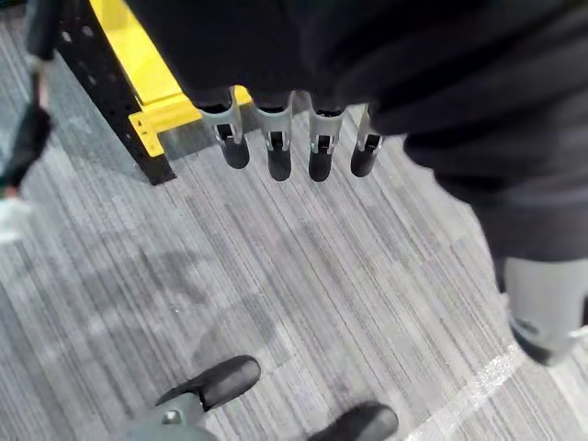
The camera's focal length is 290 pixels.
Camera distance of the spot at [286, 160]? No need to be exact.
About 18 cm

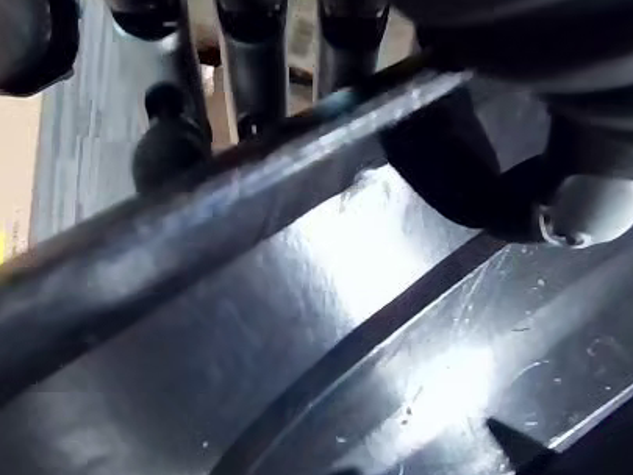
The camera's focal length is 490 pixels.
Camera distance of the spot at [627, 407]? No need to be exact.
About 18 cm

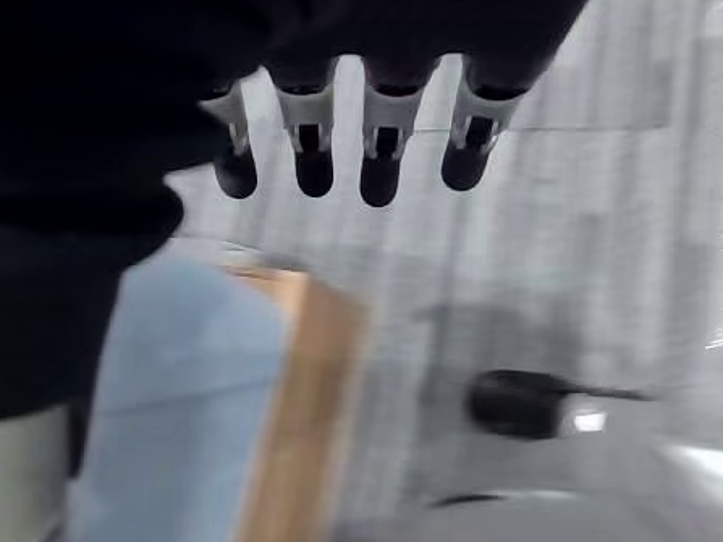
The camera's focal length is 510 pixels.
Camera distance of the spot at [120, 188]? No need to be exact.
About 8 cm

